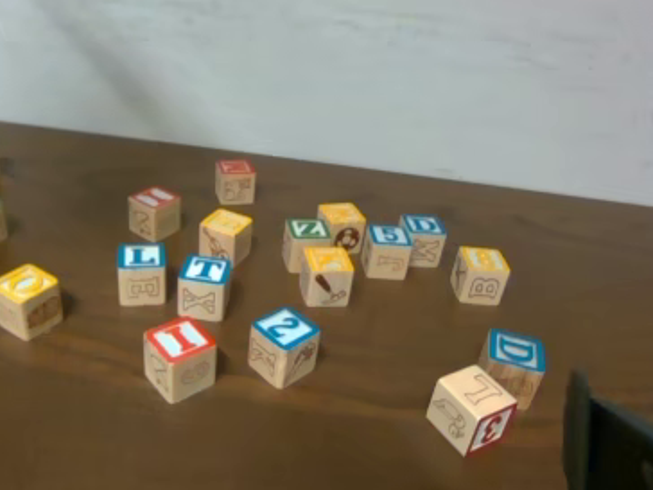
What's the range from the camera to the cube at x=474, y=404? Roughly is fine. 12 inches.
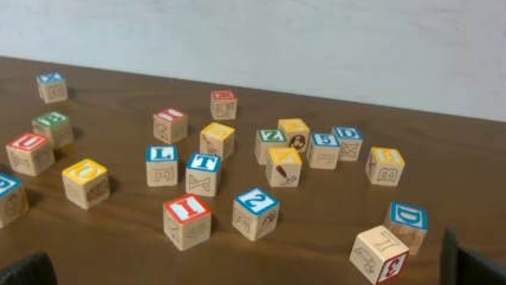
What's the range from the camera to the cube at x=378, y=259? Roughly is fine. 12 inches.
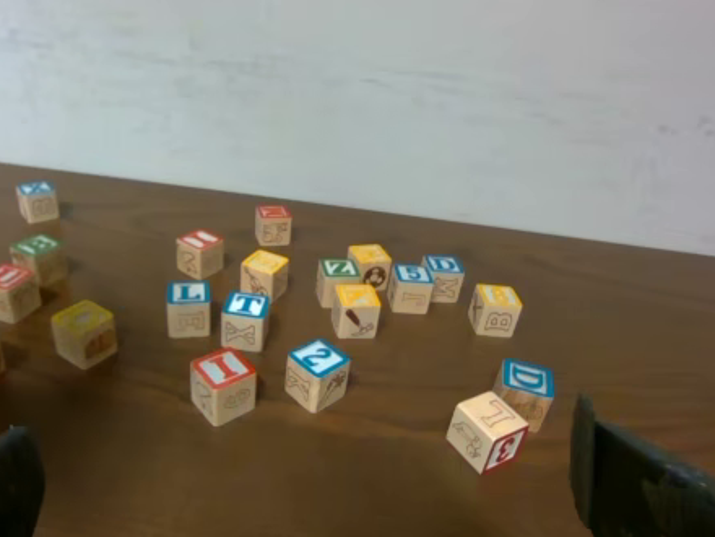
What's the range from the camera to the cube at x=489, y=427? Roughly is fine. 12 inches.
